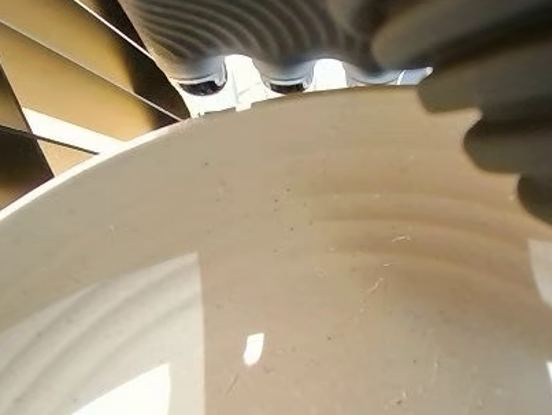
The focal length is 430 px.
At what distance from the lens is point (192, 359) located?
0.363ft

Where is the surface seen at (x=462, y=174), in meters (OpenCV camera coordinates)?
(0.044, -0.008, 0.100)

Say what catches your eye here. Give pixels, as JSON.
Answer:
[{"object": "plate", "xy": [318, 384]}]

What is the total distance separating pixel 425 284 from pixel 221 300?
0.06 meters

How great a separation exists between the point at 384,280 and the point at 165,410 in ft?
0.22

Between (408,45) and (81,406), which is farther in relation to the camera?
(81,406)

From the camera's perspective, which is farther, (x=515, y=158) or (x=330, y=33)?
(x=330, y=33)

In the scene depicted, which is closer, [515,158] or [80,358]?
[515,158]

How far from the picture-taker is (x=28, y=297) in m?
0.10

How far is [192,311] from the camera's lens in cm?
11.6

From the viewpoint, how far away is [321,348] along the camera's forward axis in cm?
10.8

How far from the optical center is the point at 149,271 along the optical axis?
0.375ft

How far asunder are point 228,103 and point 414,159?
51 mm

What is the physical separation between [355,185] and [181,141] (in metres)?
0.04

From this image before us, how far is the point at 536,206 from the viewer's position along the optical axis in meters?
0.07

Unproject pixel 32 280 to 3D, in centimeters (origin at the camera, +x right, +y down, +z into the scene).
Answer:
(-5.6, 1.7, 10.3)

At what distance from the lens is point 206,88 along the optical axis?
0.12m

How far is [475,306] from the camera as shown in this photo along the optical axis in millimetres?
107
